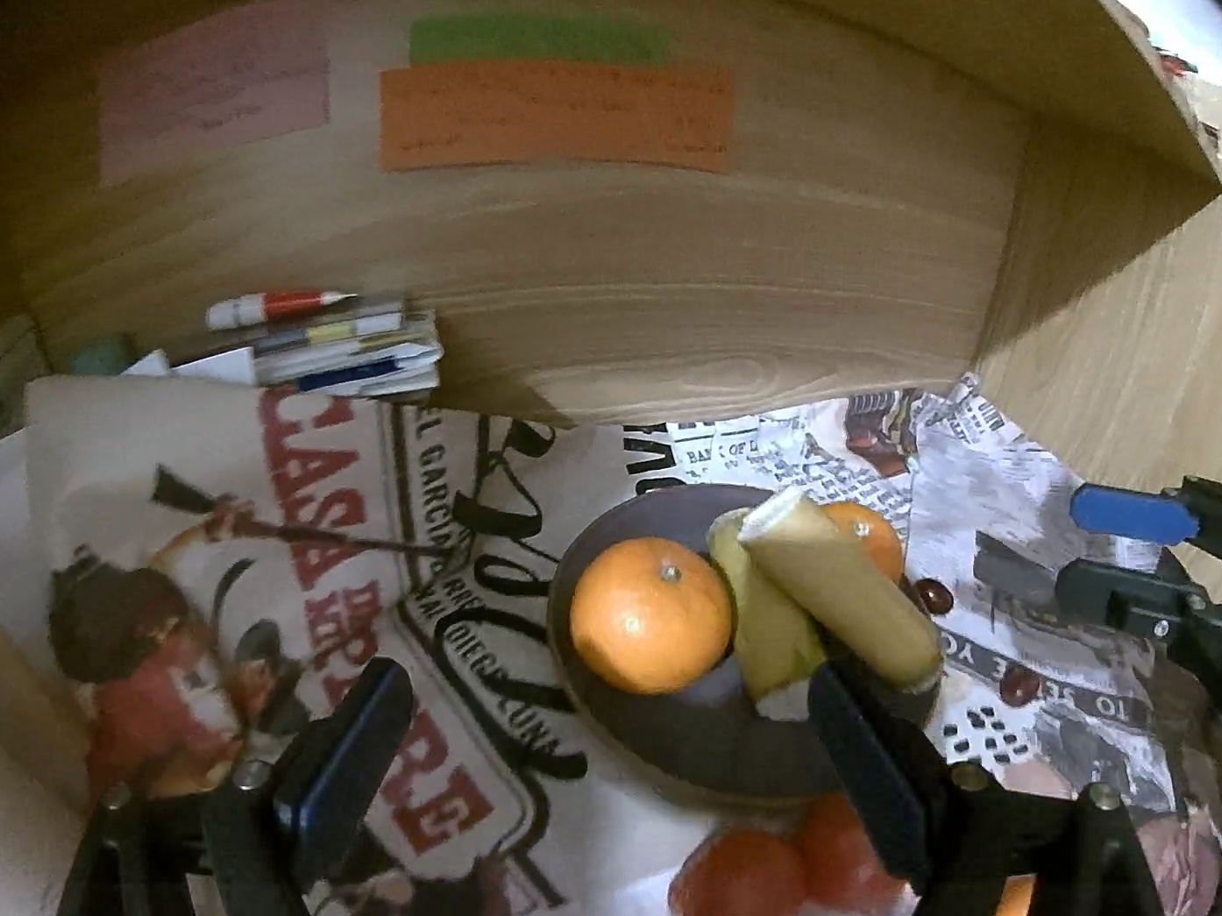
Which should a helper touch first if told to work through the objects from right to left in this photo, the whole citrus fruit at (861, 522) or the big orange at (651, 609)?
the whole citrus fruit
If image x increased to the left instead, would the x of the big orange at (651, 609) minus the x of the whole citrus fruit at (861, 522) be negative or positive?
positive
